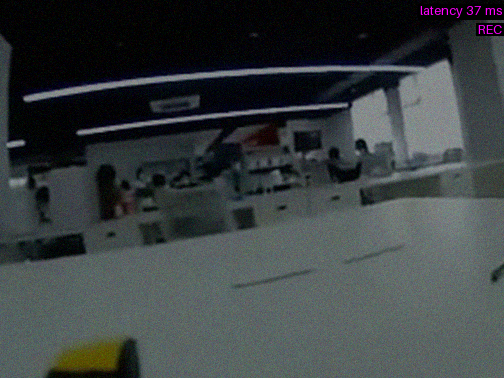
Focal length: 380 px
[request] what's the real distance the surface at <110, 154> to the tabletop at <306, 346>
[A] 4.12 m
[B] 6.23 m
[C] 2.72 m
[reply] B
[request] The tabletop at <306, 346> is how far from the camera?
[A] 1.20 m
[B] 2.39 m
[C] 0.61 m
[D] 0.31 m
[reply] D
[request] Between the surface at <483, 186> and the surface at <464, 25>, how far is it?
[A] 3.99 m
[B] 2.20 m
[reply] B
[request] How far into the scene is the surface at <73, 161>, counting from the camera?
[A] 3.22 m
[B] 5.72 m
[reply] B
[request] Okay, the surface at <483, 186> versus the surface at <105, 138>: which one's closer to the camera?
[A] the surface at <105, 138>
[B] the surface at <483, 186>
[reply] B
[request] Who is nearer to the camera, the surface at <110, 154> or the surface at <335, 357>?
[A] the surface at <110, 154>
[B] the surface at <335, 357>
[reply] B
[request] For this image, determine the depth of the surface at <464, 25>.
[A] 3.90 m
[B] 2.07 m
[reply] A
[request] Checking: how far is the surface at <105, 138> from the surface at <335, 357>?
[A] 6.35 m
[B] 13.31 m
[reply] A
